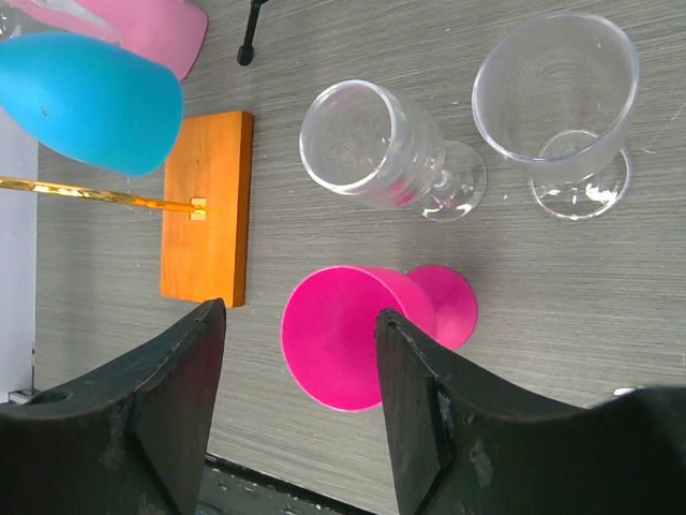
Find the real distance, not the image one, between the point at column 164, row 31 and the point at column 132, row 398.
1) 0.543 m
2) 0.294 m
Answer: 1)
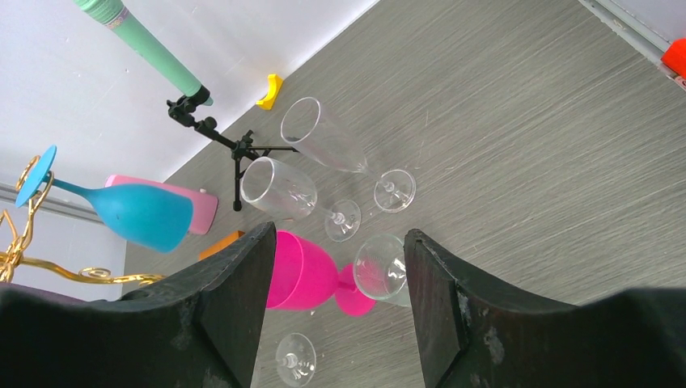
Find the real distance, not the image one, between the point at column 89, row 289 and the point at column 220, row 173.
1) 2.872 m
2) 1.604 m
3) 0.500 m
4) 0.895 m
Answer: 3)
